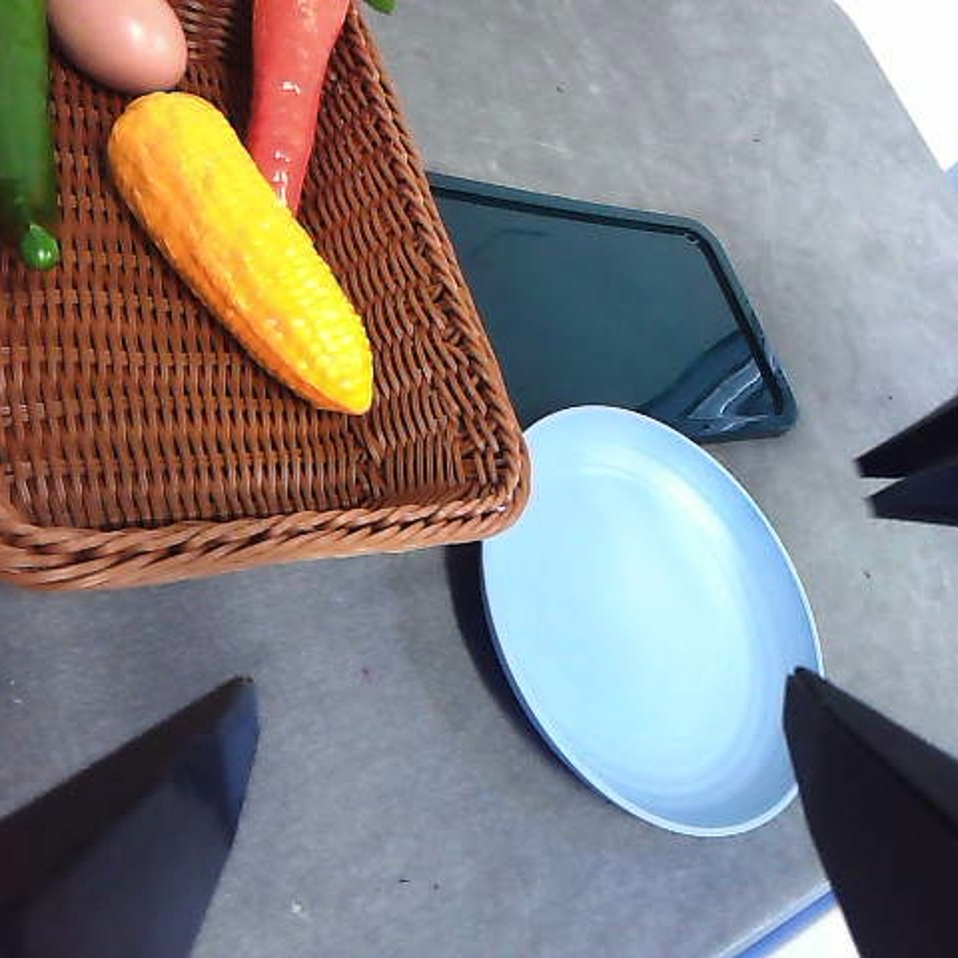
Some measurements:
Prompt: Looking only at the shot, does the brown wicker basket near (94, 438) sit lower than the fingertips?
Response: No.

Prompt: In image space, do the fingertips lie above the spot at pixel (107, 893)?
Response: Yes.

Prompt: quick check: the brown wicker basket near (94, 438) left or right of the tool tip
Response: Left, judging by the image.

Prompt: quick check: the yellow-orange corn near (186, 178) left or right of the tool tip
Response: Left, judging by the image.

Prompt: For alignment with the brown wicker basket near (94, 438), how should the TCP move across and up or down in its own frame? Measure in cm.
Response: You'd move 14.5 cm left and 2.3 cm down.

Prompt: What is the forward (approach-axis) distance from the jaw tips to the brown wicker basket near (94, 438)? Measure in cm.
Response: 18.7 cm along the approach axis.

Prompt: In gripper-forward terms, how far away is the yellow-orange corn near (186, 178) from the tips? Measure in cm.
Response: Roughly 23.8 cm.

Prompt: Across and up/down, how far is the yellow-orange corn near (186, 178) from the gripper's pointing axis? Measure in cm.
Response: You'd move 12.2 cm left and 5.8 cm up.

